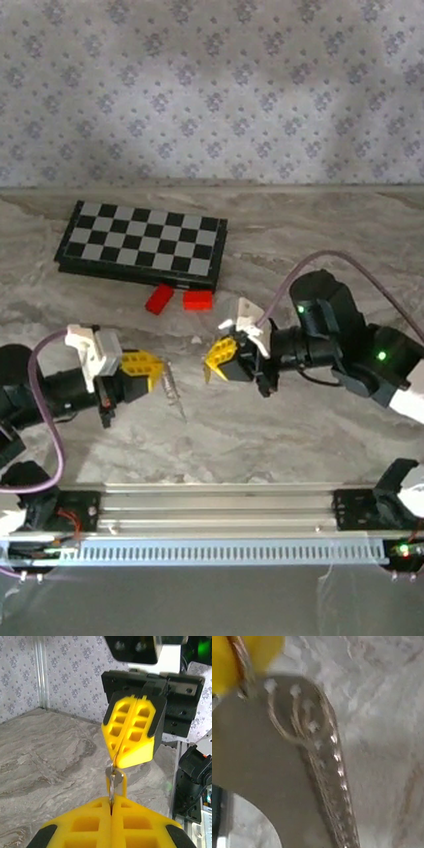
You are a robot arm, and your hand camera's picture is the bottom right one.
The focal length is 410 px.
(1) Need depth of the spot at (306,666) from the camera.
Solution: 23.7 inches
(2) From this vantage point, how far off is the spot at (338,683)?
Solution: 22.4 inches
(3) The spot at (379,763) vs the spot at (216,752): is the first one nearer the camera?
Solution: no
